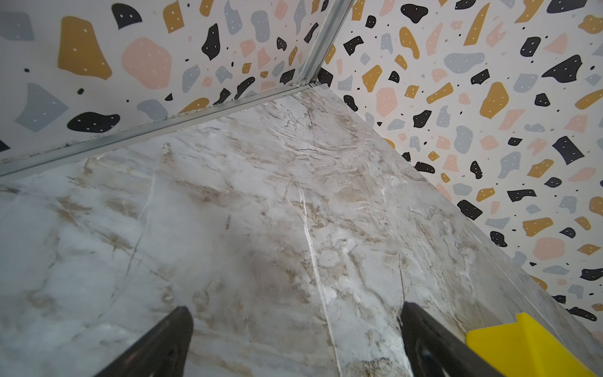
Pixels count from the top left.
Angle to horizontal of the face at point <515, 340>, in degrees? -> about 82°
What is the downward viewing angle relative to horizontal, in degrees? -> about 43°
